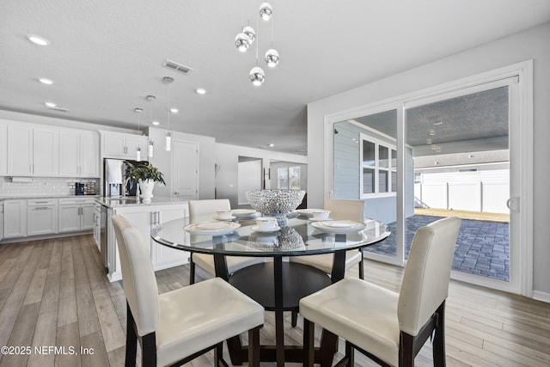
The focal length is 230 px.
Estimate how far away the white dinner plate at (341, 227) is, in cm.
143.7
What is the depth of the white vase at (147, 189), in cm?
304.3
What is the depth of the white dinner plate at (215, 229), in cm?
143.2
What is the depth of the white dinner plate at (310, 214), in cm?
222.9
